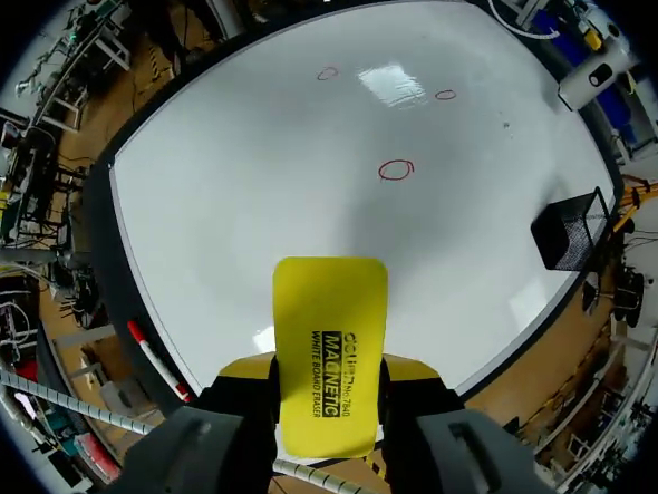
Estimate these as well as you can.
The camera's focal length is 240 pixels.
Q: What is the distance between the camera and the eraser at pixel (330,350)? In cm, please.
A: about 9.0 centimeters
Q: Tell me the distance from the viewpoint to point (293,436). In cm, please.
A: about 8.6 centimeters
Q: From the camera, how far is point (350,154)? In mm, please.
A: about 239 millimeters
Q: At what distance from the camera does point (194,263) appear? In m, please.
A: about 0.245 meters
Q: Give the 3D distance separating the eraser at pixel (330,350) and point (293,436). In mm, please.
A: about 53 millimeters
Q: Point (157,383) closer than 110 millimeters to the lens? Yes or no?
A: no
